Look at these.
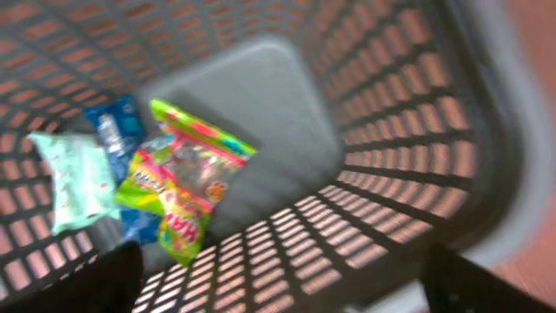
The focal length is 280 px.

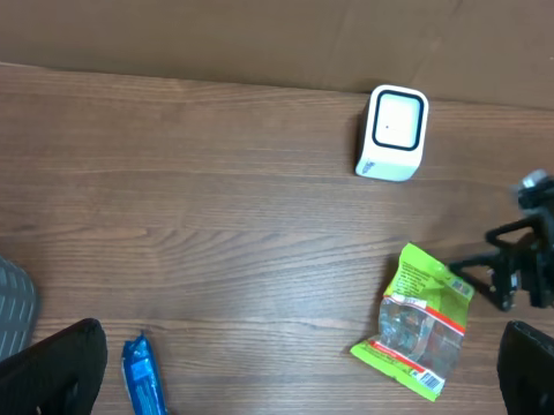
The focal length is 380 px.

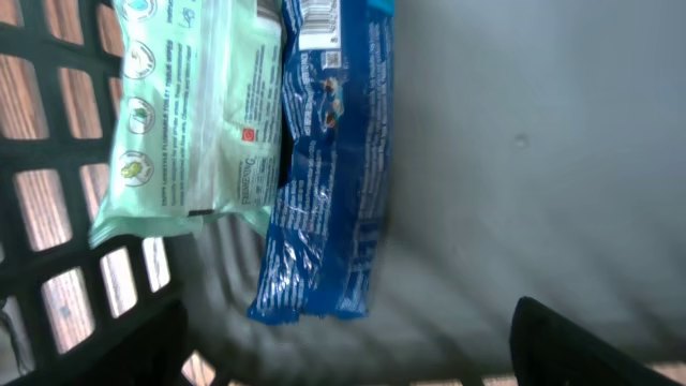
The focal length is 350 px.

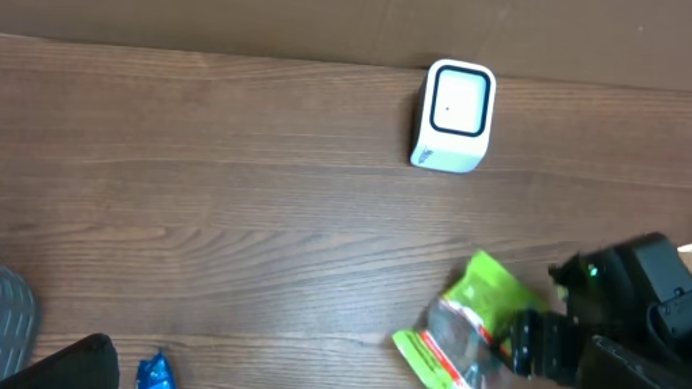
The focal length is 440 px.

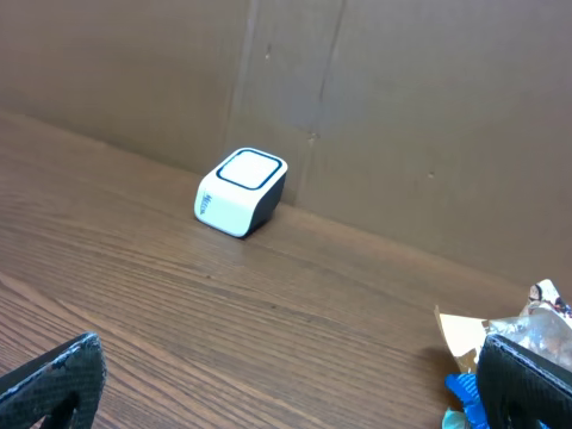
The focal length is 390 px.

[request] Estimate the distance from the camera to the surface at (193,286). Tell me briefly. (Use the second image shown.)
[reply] Depth: 518 millimeters.
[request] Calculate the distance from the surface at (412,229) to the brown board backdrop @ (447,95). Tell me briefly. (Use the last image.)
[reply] My estimate is 205 millimeters.
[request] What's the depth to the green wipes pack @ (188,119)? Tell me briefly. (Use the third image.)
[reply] Depth: 131 millimeters.
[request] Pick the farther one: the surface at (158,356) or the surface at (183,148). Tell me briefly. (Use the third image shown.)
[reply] The surface at (183,148) is more distant.
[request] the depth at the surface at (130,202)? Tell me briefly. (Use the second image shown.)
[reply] 548 millimeters.
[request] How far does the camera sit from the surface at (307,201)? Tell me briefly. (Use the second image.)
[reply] The camera is 571 millimeters from the surface at (307,201).
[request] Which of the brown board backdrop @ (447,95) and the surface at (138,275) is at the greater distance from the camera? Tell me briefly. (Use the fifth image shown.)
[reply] I'd go with the brown board backdrop @ (447,95).
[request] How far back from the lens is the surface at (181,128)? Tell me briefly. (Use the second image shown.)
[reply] It's roughly 592 millimeters from the lens.
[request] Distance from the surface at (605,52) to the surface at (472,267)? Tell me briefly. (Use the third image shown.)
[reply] About 123 millimeters.
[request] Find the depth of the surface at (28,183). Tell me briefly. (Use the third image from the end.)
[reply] Its depth is about 110 millimeters.
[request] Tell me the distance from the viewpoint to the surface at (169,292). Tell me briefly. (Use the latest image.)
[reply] Looks like 394 millimeters.
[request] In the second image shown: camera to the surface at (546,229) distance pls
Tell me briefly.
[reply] Looks like 371 millimeters.
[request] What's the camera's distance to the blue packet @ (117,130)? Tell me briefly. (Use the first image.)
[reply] Estimated at 346 millimeters.
